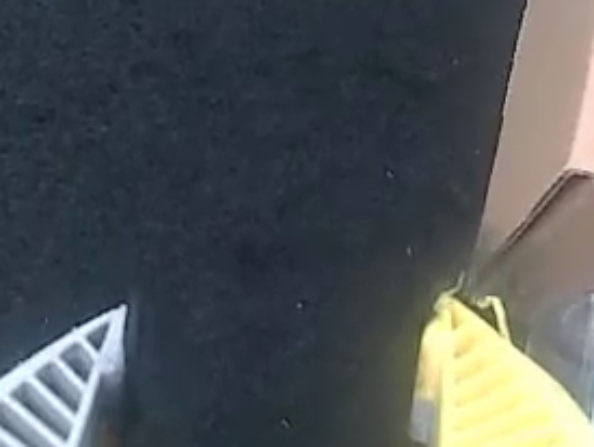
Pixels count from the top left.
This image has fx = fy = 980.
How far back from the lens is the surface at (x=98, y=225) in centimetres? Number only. 20.1
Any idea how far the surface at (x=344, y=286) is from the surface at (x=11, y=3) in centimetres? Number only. 10.2
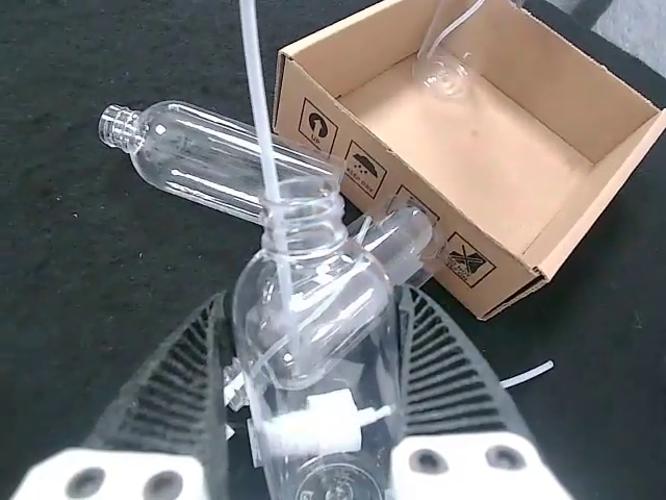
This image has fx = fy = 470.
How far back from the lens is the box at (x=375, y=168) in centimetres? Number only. 22.0
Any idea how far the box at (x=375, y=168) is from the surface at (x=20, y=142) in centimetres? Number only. 17.0
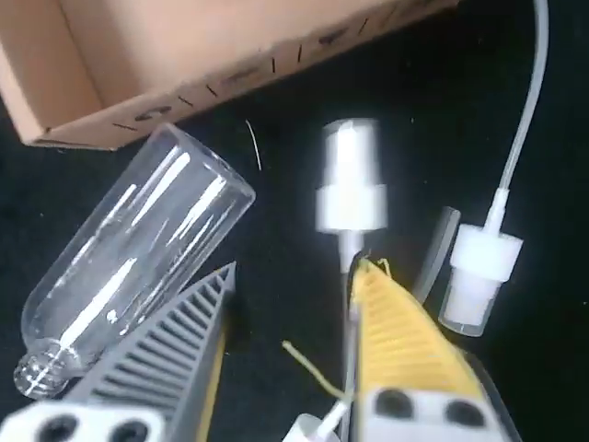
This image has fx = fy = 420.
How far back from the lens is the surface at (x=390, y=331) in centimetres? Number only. 10.0
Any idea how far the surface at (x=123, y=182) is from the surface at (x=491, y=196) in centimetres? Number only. 15.3
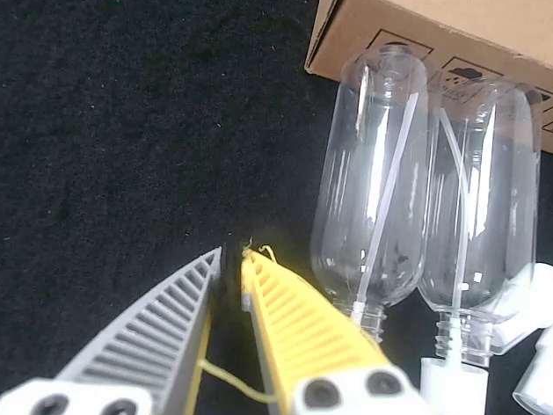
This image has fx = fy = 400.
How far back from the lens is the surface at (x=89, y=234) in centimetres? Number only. 15.1
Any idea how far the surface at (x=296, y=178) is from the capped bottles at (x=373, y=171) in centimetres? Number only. 3.9
